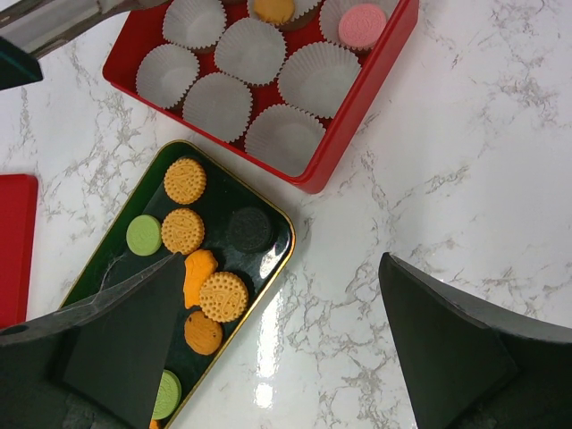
(1) In a list sorted by decreasing x-coordinate, would an object exactly at the image centre come before or after the tray at (112,264)?
Solution: before
(2) A guess about which side of the green cookie at (144,230) the pink cookie at (362,24) is on turned out incorrect. Which side was guessed, right or left?
Solution: left
(3) Of the two upright gridlines in a rule-of-thirds overlay, which one, right or left, is closer to the tray at (112,264)?
Solution: left
(4) Does nudging the pink cookie at (362,24) on its right side, as the camera sees it, move it farther or closer, relative to the green cookie at (144,230)?
Solution: closer
(5) If the image is read out row by row starting from the top, is the orange cookie at (203,332) reached after the pink cookie at (362,24)?
Solution: yes
